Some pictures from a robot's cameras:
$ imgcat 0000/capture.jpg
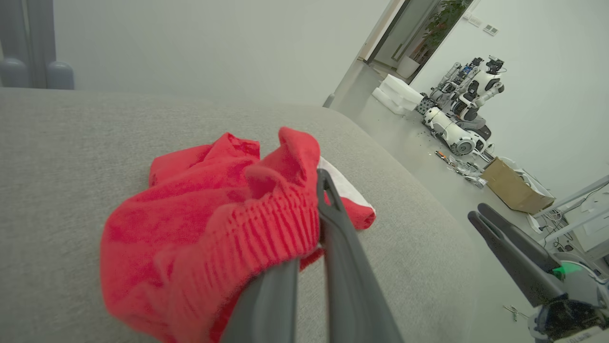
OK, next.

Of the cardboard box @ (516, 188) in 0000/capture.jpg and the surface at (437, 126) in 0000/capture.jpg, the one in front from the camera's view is the cardboard box @ (516, 188) in 0000/capture.jpg.
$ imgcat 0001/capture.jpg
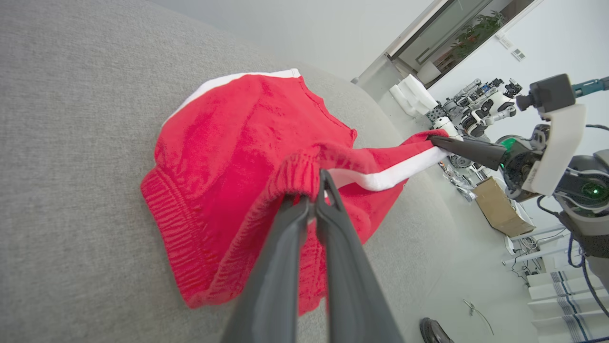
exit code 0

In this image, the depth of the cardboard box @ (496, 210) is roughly 2.14 m.
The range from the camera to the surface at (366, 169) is 0.21 m.
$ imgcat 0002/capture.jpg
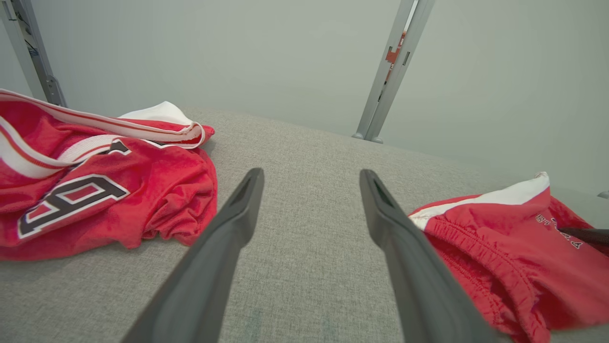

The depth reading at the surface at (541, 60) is 0.60 m.
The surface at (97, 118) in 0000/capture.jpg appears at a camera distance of 0.23 m.
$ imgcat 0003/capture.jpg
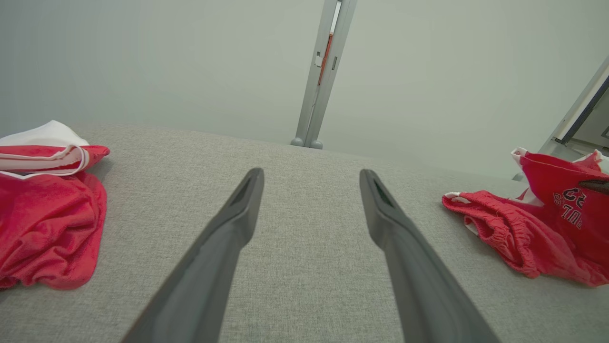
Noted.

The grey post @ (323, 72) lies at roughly 0.66 m from the camera.
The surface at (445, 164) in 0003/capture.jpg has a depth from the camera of 0.90 m.
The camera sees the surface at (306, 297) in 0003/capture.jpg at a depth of 0.19 m.
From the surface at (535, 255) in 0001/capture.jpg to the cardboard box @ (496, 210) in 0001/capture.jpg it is 0.60 m.
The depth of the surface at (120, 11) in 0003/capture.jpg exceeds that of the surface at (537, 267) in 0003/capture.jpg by 0.26 m.
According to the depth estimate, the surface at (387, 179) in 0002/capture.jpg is 0.31 m from the camera.
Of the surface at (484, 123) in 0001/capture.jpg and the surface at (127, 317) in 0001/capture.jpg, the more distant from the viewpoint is the surface at (484, 123) in 0001/capture.jpg.
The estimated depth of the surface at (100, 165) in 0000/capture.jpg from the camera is 0.19 m.
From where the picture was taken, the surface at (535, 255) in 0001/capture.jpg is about 2.14 m away.
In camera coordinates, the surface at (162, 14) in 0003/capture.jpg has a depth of 0.53 m.
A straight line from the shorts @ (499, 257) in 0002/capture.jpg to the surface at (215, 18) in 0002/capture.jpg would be 0.72 m long.
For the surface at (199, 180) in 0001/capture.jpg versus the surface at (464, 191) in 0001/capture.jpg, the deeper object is the surface at (464, 191) in 0001/capture.jpg.
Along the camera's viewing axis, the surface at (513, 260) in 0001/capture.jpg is 2.09 m out.
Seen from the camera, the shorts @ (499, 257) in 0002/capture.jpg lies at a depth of 0.17 m.
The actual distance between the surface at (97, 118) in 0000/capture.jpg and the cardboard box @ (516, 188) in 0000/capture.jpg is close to 2.75 m.
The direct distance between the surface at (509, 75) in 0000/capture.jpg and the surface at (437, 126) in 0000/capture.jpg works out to 1.37 m.
